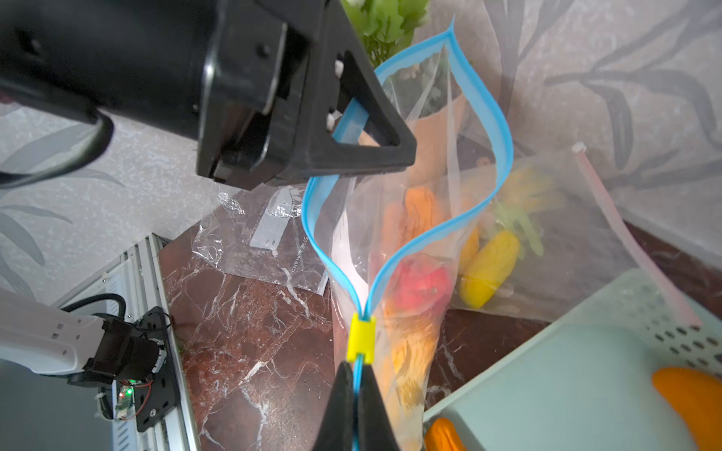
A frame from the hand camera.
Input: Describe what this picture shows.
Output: Black robot grippers are at a clear bag with a blue edge and a yellow slider, above a reddish-brown marbled surface with another clear bag and a pale bin nearby.
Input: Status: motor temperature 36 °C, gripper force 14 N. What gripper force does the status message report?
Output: The gripper force is 14 N.
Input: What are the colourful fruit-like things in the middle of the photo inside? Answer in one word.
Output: Bags
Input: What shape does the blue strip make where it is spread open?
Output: A pointed, diamond-like loop
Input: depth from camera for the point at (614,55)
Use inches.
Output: ~12.9 inches
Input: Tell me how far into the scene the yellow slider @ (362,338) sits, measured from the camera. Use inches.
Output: ~3.4 inches
